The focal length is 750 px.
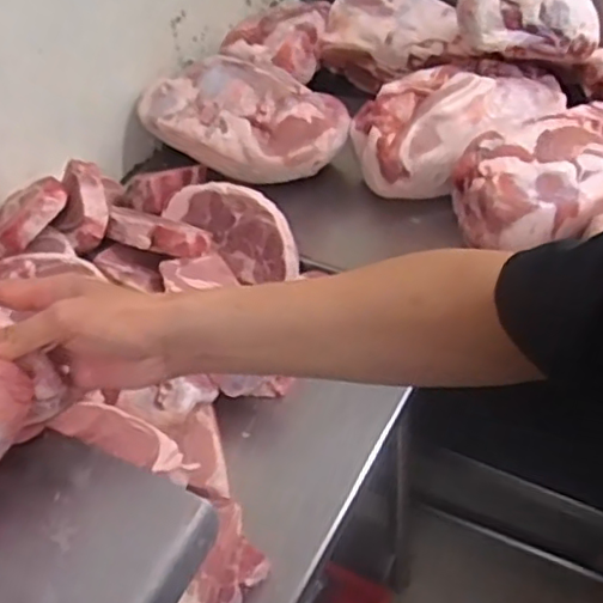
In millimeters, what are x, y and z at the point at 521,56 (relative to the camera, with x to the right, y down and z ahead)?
(350, -390, 1167)

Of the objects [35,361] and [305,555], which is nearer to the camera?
[35,361]

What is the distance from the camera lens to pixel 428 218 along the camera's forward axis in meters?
1.207

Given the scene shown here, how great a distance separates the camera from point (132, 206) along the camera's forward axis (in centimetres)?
122.3

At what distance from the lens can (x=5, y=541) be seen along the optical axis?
0.492 m

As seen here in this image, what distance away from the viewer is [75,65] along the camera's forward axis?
3.971 feet

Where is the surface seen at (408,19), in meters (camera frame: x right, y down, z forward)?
(0.202, -0.531, 1.382)

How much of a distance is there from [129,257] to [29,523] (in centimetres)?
61.6

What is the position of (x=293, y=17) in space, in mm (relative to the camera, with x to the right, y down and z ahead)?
(-15, -565, 1465)

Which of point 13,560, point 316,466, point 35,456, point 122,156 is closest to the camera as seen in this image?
point 13,560

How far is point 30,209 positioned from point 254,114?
0.372 m

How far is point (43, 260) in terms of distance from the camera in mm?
925

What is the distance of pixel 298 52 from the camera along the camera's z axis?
1.400m

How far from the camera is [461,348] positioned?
0.486 meters

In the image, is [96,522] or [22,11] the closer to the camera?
[96,522]

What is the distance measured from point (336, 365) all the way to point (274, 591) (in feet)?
1.401

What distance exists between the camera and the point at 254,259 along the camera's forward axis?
1146 mm

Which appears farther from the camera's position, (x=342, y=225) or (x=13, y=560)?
(x=342, y=225)

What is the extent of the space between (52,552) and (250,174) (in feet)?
2.773

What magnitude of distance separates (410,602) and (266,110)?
115.4 centimetres

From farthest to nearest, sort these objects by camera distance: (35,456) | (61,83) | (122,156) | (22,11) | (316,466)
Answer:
(122,156) > (61,83) > (22,11) > (316,466) > (35,456)

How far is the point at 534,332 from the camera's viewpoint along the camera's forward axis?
0.467 m

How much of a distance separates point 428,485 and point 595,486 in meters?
0.592
